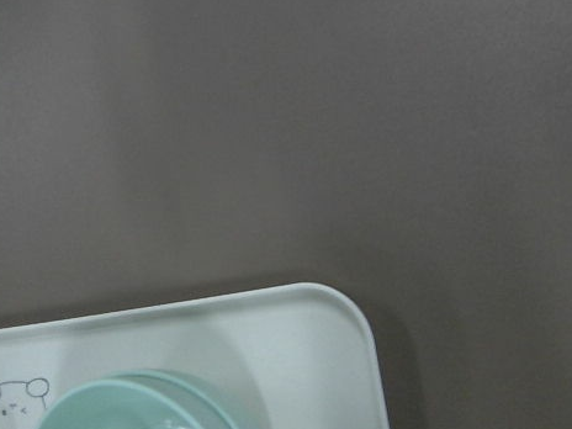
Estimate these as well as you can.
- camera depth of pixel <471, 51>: 0.288 m
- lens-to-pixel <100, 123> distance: 0.361 m
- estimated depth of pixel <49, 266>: 0.370 m
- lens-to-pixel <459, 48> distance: 0.290 m
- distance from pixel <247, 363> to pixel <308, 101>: 0.150 m
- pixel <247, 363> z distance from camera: 0.320 m
